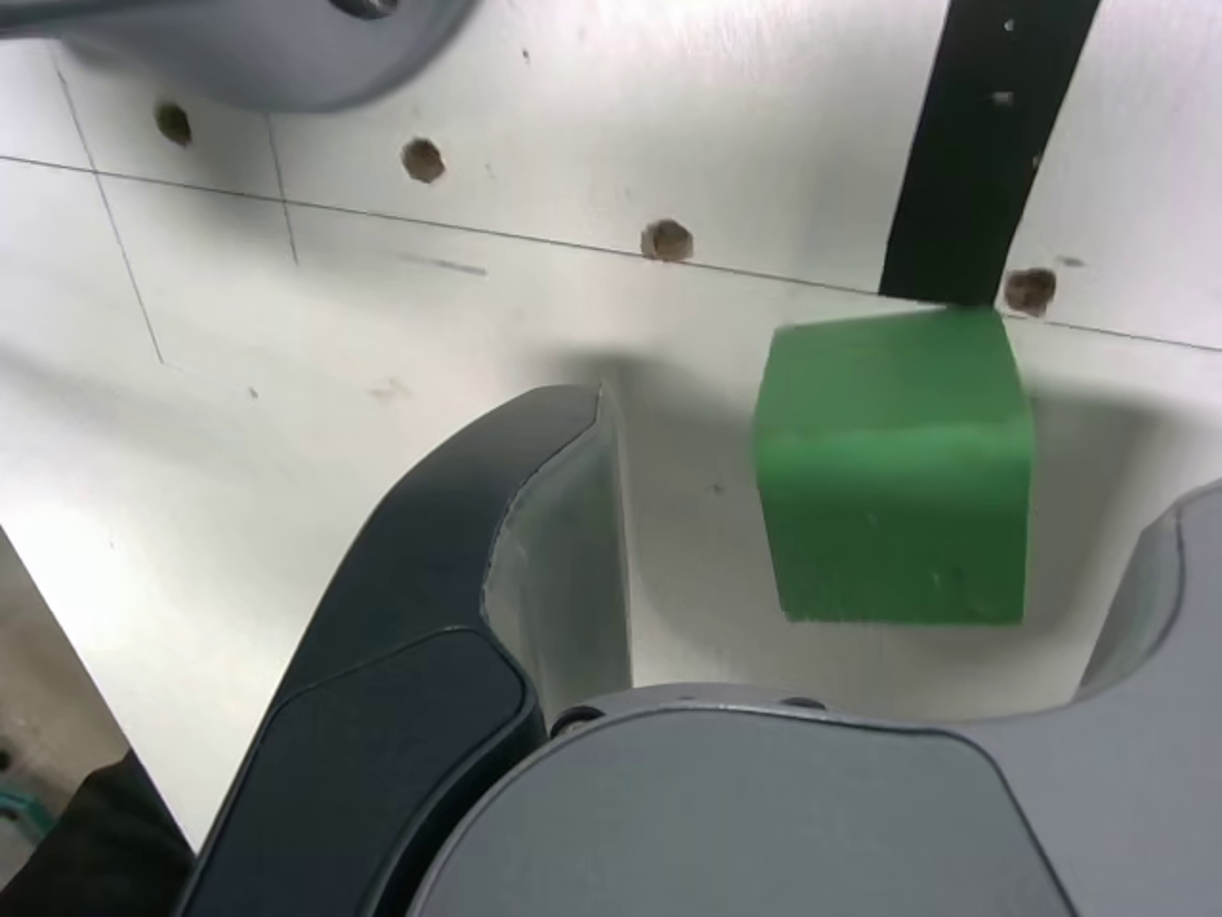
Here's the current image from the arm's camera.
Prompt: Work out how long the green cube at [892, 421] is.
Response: 2.1 inches

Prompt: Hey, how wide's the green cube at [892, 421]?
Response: 1.5 inches

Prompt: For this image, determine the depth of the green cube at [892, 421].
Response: 4.3 inches

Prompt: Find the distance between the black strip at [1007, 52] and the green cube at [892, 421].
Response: 2.3 inches

